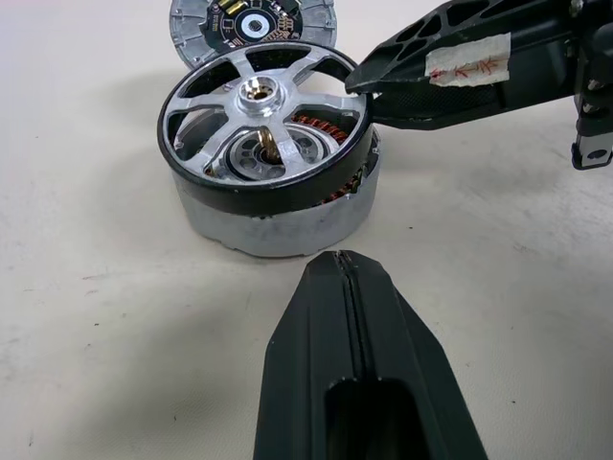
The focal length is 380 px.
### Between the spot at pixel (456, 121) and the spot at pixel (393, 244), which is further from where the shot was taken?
the spot at pixel (393, 244)

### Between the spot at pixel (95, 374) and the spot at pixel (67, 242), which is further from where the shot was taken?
the spot at pixel (67, 242)

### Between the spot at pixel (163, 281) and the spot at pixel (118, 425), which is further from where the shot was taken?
the spot at pixel (163, 281)

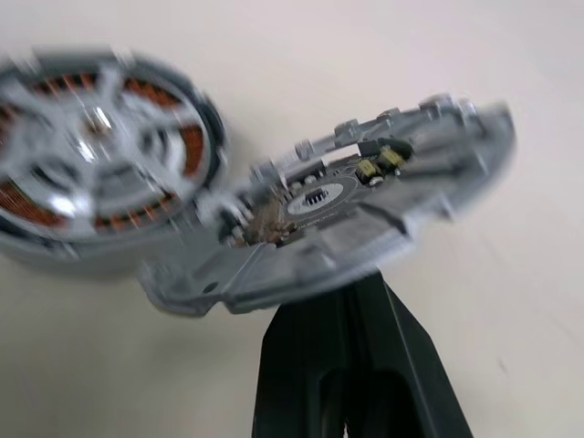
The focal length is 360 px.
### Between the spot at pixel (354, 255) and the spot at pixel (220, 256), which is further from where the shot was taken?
the spot at pixel (220, 256)

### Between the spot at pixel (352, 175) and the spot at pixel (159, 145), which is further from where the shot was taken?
the spot at pixel (159, 145)

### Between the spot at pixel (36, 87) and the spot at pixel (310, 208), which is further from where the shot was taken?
the spot at pixel (36, 87)

